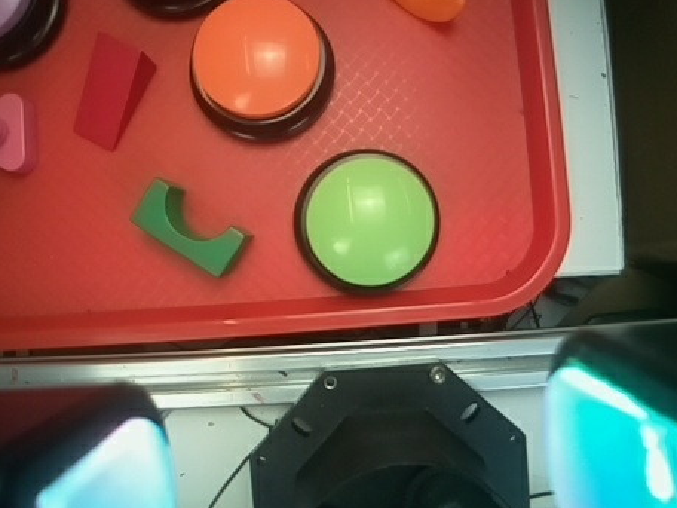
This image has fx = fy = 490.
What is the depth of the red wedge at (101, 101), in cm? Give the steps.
Actual span ≈ 6.5 cm
Edges: (84, 137), (129, 47)
Span in pixels = sqrt((129 - 84)^2 + (137 - 47)^2) = 101 px
Depth = focal length * actual span / span in pixels = 490 * 6.5 / 101 = 31.5 cm
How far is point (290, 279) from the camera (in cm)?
31.0
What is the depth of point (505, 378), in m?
0.304
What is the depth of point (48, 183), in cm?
31.3
